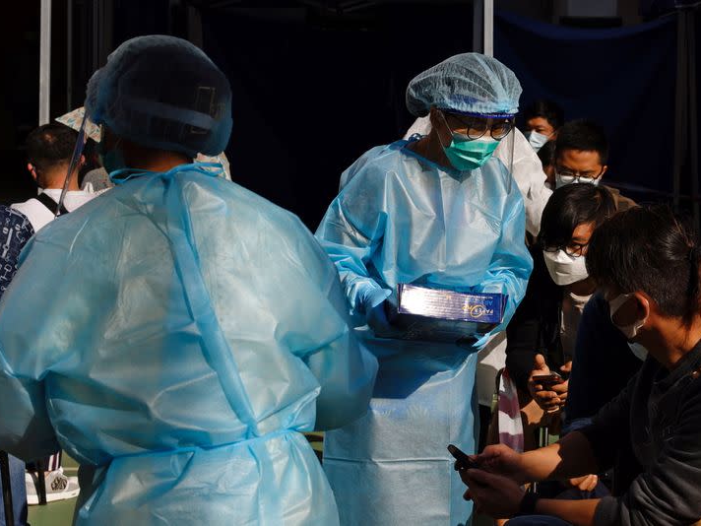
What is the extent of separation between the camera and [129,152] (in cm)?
195

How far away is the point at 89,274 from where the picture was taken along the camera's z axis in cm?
179

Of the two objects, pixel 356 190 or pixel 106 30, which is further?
pixel 106 30

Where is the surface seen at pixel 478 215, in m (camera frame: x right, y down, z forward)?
(0.34, -0.13, 3.01)

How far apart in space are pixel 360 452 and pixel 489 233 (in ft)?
2.24

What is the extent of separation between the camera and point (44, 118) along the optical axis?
5.44 meters

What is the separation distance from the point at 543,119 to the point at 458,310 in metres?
3.28

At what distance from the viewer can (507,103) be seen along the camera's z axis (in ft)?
9.82

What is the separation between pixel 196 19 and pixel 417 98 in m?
3.55

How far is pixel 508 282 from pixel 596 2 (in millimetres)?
7189

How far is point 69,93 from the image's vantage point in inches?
227

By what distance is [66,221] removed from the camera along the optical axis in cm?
185

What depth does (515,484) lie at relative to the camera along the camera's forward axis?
2129mm

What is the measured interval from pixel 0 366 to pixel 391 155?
1.49m

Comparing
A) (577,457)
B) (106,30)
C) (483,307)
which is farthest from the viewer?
(106,30)

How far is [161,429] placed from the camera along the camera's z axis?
1768 millimetres

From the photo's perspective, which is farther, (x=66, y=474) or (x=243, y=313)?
(x=66, y=474)

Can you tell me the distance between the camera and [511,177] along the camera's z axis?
315cm

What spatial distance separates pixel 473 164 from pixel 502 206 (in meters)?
0.16

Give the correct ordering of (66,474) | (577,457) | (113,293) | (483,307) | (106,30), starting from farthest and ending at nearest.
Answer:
(106,30)
(66,474)
(483,307)
(577,457)
(113,293)

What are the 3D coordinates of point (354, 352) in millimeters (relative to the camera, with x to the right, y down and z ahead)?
(8, 159, 2008)

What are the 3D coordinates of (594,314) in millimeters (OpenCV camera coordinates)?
(542, 115, 2498)

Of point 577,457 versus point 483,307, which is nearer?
point 577,457
